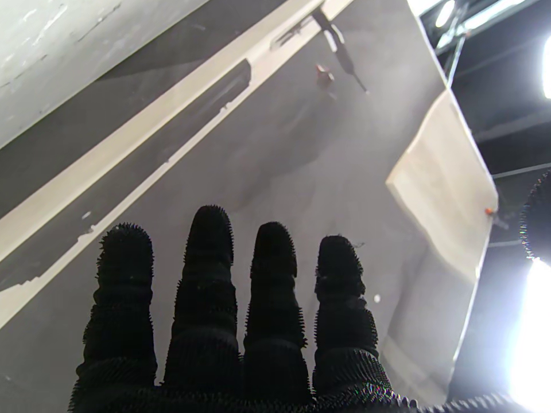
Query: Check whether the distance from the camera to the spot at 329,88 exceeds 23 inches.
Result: Yes.
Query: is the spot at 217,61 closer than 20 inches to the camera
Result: No.
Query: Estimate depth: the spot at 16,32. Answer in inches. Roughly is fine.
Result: 10
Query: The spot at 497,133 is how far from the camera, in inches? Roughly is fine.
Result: 129
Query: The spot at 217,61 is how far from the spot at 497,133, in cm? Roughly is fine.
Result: 361
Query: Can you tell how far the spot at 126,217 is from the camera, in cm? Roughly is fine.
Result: 49
